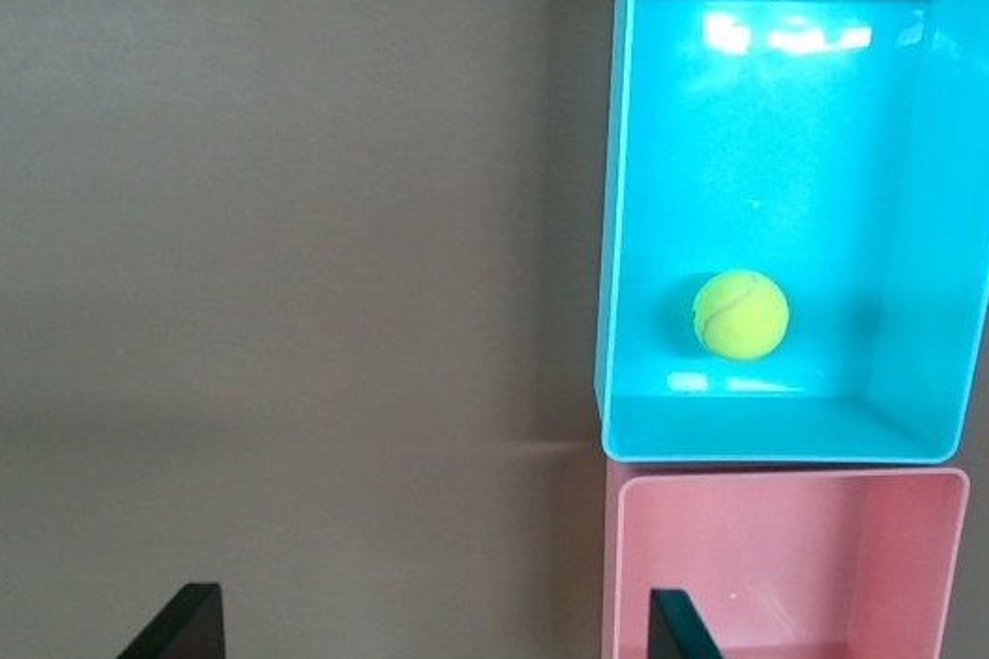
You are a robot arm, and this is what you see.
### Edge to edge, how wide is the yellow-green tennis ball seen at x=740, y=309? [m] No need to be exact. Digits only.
0.06

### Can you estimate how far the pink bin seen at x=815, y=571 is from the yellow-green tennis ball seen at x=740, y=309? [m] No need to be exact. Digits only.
0.26

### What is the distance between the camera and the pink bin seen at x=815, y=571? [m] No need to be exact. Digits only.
0.61

